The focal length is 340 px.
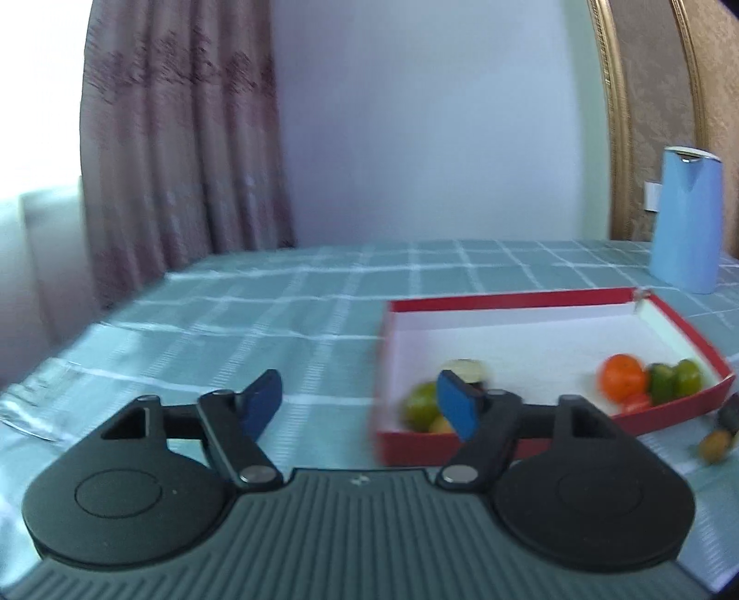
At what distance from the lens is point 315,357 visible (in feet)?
1.076

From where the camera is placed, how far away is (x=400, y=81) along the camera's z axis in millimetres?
1043

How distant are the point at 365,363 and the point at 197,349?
19.3cm

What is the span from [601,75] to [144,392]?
1331mm

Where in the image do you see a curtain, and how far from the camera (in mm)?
[185,139], 854 mm

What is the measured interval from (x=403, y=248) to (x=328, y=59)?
94.0cm

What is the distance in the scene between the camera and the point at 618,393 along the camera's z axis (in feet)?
0.650

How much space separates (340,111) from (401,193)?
39.2cm

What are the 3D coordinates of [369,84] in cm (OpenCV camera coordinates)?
(2.9, -75.4, 108.4)

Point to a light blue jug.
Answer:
(688, 222)

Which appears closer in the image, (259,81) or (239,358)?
(239,358)

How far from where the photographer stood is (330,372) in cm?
30.3

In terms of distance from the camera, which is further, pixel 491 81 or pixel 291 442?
pixel 491 81

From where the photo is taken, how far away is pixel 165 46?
2.189 feet

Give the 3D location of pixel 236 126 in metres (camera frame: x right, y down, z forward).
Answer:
(-0.458, -0.614, 1.103)

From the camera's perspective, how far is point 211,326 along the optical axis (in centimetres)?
40.6

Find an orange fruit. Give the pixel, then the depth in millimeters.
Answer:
(622, 376), 200 millimeters

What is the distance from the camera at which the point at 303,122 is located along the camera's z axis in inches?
48.42

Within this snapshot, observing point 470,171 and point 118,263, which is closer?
point 118,263

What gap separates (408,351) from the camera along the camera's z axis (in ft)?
1.055
